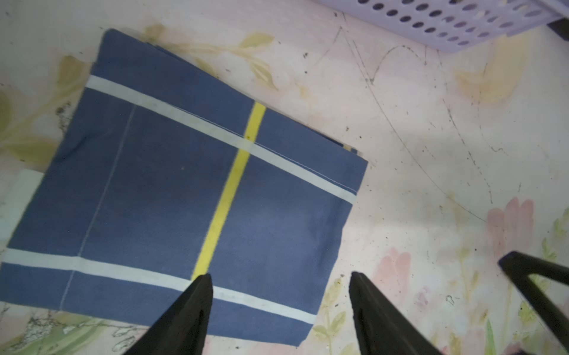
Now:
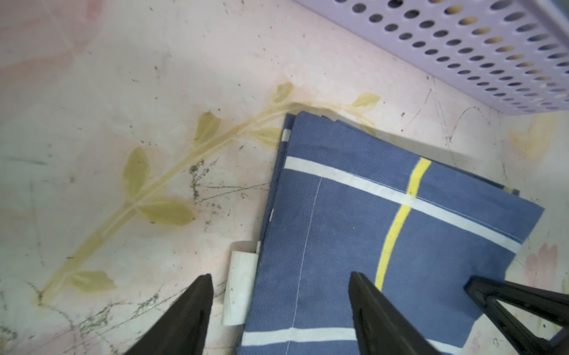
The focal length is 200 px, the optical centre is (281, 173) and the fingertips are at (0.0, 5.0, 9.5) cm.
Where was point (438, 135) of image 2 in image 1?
[354, 77]
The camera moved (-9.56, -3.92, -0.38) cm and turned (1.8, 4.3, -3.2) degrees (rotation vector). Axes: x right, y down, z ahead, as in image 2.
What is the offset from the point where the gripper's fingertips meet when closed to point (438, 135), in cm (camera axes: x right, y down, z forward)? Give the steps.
Match in image 1: (354, 77)
Lens distortion: small
With the camera's turn undone = (354, 77) rotated by (-1.8, -4.3, 3.2) degrees = (341, 90)
Disparity in x = 341 - 438 = -97 px
Pixels from centre = 341 - 281 = 60 px
Depth = (focal length × move right - pixels from centre × move ahead) / disparity = (200 × (-9.56) - 60 × (-0.38)) / (-97) = (-1912 - (-22.8)) / (-97) = -1889.2 / (-97) = 19.5 cm
Right of the camera ≈ 15.3 cm
Down from the camera ≈ -3.5 cm
From the fingertips = (right, down, depth) - fingertips = (15.3, -3.5, 19.5) - (0.0, 5.0, 9.5) = (15.3, -8.5, 10.0) cm
Between the fingers? no
